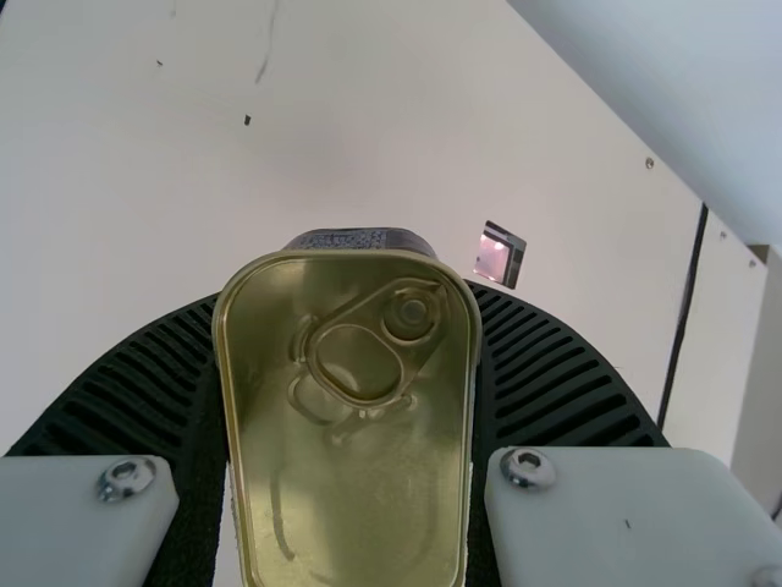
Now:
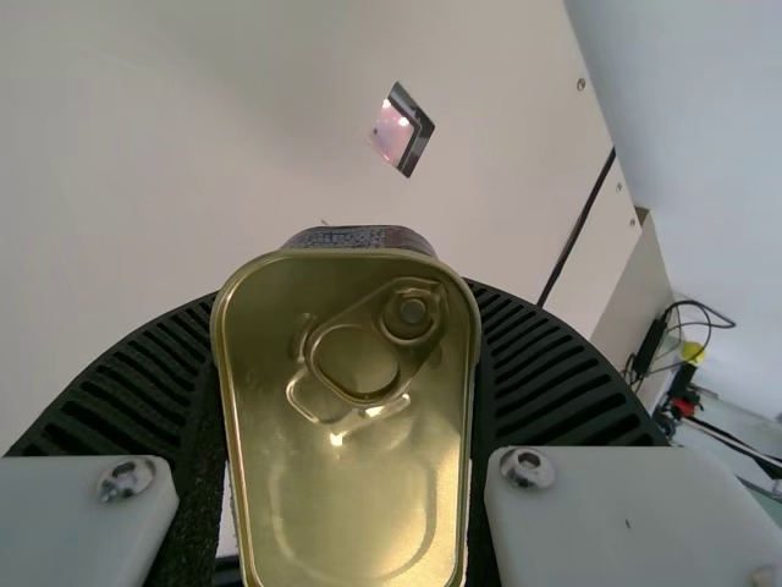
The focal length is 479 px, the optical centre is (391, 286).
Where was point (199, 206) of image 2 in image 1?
hidden
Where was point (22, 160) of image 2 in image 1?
hidden
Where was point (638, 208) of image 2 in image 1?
[754, 246]
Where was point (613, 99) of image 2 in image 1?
[688, 162]
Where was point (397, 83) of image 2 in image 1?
[489, 221]
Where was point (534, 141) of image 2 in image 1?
[619, 224]
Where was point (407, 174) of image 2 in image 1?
[511, 287]
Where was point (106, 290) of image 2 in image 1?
hidden
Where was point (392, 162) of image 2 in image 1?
[497, 280]
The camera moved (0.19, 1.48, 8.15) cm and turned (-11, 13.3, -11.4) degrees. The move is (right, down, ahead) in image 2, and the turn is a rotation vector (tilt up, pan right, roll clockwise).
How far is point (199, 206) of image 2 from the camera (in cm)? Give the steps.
In image 1: hidden, so can't triangulate
Depth ≈ 28.1 cm
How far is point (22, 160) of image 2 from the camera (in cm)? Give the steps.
In image 1: hidden, so can't triangulate
Depth ≈ 21.5 cm
